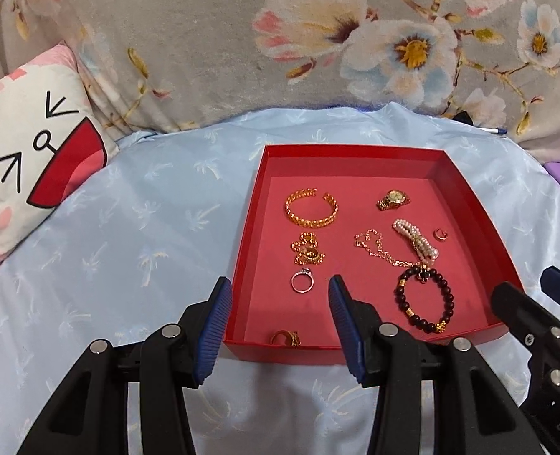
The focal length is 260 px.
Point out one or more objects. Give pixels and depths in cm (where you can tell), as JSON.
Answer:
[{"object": "red tray", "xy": [479, 210], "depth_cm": 21.2}, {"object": "cat-face pillow", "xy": [24, 160]}, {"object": "gold ring", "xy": [290, 337]}, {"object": "silver ring", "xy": [302, 280]}, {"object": "floral blanket", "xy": [216, 26], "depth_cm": 30.1}]

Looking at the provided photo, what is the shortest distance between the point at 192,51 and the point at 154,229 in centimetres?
29.7

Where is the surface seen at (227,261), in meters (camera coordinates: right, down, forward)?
(-0.052, 0.034, 0.250)

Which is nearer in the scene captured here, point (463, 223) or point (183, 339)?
point (183, 339)

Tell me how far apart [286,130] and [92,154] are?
0.352m

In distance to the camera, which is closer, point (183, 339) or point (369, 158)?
point (183, 339)

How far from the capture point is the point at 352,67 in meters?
0.359

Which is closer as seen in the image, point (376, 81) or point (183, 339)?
point (183, 339)

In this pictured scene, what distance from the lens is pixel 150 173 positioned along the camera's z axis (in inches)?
13.70

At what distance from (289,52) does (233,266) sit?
0.337 meters

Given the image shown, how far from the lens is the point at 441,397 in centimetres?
5.5

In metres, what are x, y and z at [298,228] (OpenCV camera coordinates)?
(0.020, 0.002, 0.272)

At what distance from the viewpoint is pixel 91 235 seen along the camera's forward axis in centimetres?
28.2

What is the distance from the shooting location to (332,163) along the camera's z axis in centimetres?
31.6

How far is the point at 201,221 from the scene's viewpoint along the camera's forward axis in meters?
0.288

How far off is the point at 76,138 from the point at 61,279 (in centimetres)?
25.4

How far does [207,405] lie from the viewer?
0.153 meters

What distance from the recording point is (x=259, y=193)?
268 mm
